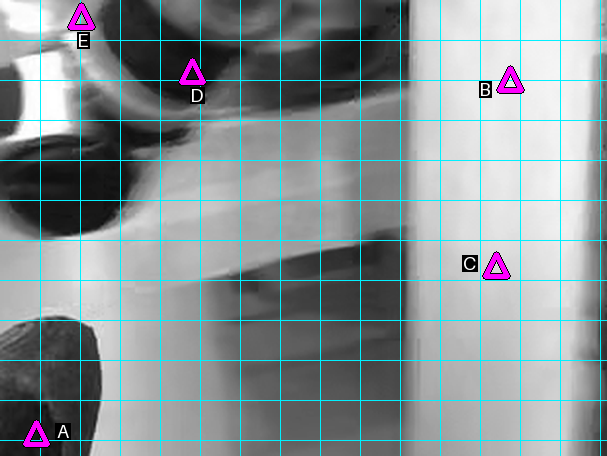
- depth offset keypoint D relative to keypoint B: 13.6 cm
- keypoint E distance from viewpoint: 37.8 cm
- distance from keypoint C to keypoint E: 26.5 cm
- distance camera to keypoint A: 8.0 cm
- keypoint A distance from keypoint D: 25.3 cm
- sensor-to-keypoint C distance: 19.1 cm
